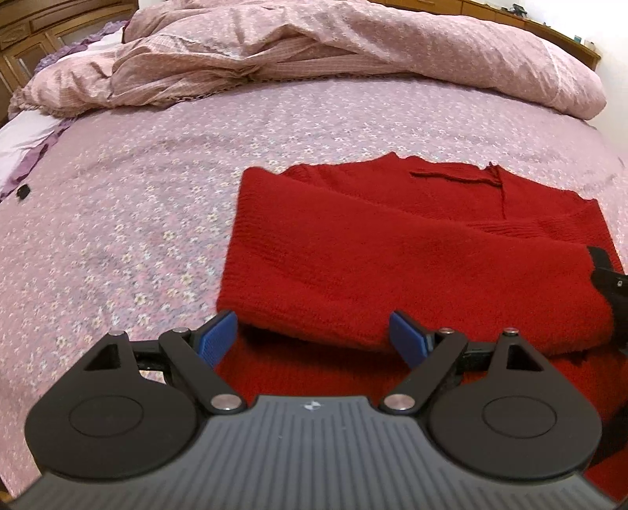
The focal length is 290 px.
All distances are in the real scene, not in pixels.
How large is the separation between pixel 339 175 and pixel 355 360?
18.5 cm

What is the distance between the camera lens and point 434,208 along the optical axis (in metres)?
0.266

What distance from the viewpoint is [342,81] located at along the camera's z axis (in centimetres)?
51.3

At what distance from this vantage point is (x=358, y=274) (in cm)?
19.0

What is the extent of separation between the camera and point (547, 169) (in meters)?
0.340

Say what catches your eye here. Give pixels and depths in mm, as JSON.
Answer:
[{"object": "red knit sweater", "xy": [392, 251], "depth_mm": 204}, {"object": "pink floral sheet", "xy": [137, 219], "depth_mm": 269}, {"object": "crumpled pink duvet", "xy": [314, 51], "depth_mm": 478}]

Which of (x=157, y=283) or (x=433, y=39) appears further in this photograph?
(x=433, y=39)

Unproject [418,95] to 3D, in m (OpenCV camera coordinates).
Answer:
(0.201, -0.289, 0.482)

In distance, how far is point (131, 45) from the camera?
22.45 inches

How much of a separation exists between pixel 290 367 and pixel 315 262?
0.070 m

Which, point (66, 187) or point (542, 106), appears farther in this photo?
point (542, 106)

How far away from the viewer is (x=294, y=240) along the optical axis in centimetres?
20.6

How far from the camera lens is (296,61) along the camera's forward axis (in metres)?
0.486

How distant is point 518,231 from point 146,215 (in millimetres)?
377

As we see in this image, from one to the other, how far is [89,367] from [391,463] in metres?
0.086

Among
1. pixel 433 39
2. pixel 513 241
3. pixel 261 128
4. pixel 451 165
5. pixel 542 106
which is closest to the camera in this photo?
pixel 513 241

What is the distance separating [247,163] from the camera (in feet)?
1.072

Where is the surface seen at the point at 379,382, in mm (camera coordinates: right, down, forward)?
(40, 82, 162)
